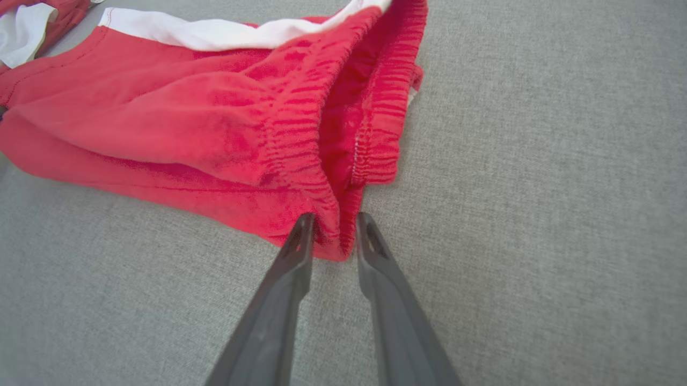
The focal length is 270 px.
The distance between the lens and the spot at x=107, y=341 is 12.4 cm.
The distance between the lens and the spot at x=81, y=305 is 13.6 cm.
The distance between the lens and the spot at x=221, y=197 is 12.7 cm.
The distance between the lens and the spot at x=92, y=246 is 14.7 cm.
